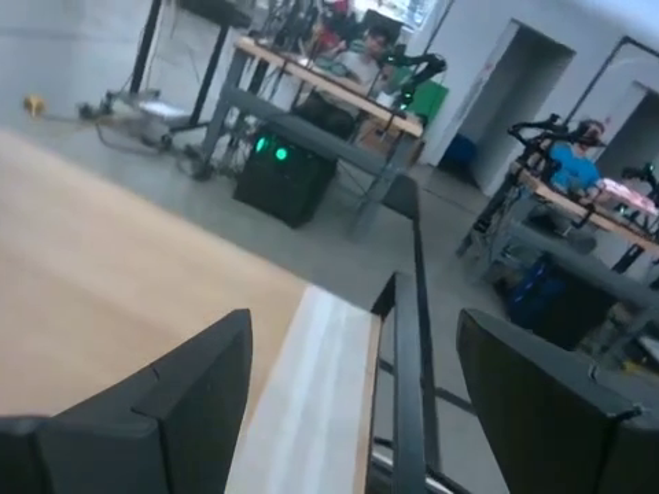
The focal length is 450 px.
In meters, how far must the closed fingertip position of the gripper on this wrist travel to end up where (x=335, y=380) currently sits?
0.097

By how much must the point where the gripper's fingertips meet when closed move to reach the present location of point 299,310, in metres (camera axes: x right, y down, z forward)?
(-0.022, 0.014, 0.122)

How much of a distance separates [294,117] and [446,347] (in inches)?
62.86

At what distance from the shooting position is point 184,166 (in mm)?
2781

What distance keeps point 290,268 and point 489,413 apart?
2.236 m

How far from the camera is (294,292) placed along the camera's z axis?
0.245 metres

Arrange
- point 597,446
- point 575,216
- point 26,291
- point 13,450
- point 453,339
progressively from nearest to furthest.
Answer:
point 13,450 < point 597,446 < point 26,291 < point 453,339 < point 575,216

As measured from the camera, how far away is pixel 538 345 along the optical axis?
0.083 meters

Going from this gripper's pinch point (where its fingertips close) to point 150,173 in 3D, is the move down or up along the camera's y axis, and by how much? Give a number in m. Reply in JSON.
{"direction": "up", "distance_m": 0.441}

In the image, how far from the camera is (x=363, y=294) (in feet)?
7.953

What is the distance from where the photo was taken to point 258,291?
0.230 m

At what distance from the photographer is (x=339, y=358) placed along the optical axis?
0.212 meters

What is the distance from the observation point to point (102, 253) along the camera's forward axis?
0.199 metres

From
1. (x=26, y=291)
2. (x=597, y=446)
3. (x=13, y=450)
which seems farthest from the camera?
(x=26, y=291)

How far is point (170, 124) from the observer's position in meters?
2.950

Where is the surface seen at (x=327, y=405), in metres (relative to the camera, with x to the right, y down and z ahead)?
(-0.001, 0.065, 0.182)

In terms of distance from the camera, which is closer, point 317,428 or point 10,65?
point 317,428

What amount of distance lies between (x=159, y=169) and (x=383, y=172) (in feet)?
4.452

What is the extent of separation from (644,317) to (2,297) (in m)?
3.653

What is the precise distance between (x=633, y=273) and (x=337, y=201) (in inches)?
87.46

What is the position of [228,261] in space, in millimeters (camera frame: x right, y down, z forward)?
(-55, 8, 242)

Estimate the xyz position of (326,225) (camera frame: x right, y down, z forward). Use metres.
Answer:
(-0.026, -0.142, 2.991)

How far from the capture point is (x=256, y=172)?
105.59 inches

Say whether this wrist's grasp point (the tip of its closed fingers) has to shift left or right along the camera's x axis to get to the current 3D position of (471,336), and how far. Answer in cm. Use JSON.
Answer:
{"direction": "right", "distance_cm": 2.4}

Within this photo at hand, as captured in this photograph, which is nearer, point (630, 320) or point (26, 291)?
point (26, 291)

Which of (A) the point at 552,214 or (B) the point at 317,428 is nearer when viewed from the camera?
(B) the point at 317,428

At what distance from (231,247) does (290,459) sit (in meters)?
0.134
